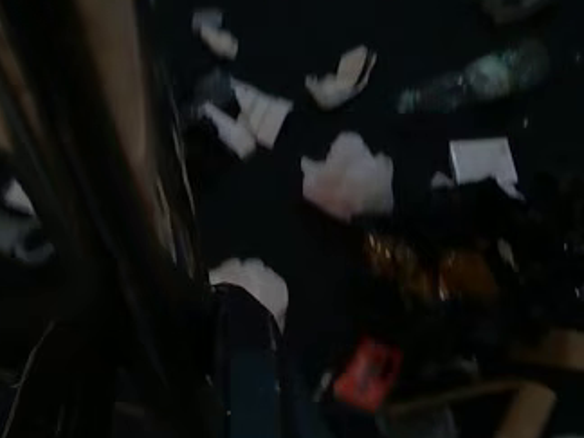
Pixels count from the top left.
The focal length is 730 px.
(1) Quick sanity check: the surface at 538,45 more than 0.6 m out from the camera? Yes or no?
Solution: yes
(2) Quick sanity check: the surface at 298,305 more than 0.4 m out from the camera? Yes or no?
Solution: yes
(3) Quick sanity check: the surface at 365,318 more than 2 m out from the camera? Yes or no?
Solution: no
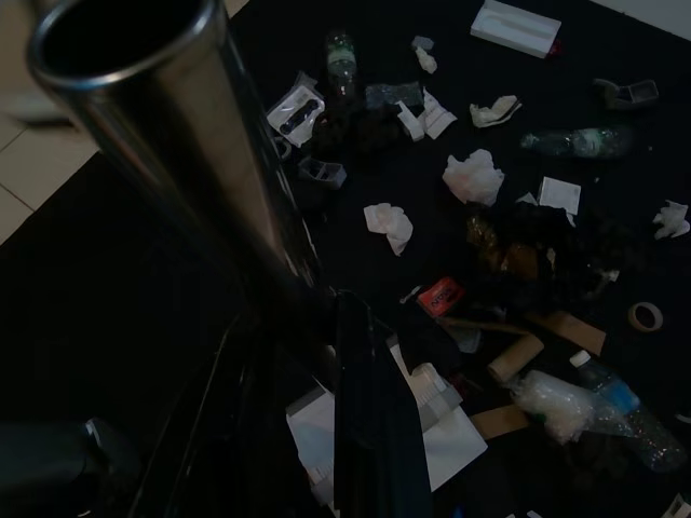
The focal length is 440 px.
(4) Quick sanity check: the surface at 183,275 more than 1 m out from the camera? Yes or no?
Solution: no
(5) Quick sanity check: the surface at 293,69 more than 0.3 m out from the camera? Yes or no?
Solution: yes
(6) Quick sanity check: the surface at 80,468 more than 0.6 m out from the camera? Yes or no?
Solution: no
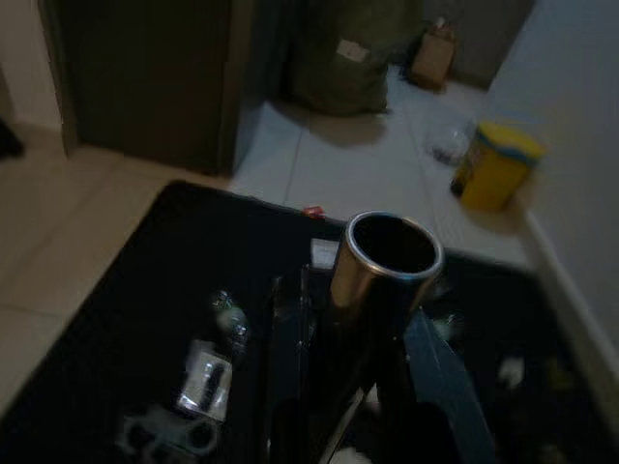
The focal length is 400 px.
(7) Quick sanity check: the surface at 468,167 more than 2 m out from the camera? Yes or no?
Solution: no
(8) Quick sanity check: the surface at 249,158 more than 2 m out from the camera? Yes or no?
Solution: no
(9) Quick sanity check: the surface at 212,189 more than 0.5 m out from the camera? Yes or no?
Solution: yes
